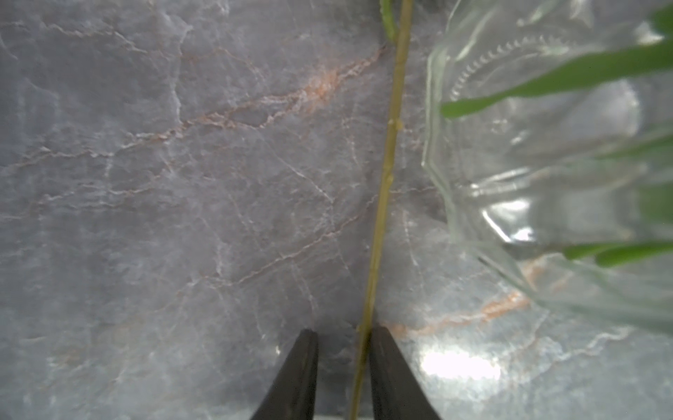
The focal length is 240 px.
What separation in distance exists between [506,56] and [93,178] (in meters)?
0.18

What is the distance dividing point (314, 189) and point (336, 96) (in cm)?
3.7

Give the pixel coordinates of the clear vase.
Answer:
(510,182)

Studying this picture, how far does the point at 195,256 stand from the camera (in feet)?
0.33

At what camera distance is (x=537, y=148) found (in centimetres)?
9.1

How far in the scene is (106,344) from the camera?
102 mm

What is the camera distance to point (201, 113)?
0.10 m

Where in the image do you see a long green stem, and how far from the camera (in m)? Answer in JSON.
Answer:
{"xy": [382, 189], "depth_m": 0.097}

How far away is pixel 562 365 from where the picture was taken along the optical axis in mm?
94

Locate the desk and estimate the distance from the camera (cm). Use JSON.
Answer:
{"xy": [182, 182], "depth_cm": 10.0}

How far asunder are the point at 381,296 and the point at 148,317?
9.9 cm

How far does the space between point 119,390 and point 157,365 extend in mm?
20

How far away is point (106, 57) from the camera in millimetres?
102

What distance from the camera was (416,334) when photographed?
9.6 cm

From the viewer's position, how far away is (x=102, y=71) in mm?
102

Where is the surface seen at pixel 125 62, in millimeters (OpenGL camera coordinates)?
(-92, 58, -101)

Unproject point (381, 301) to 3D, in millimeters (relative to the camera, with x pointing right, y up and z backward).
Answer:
(17, -36, -97)
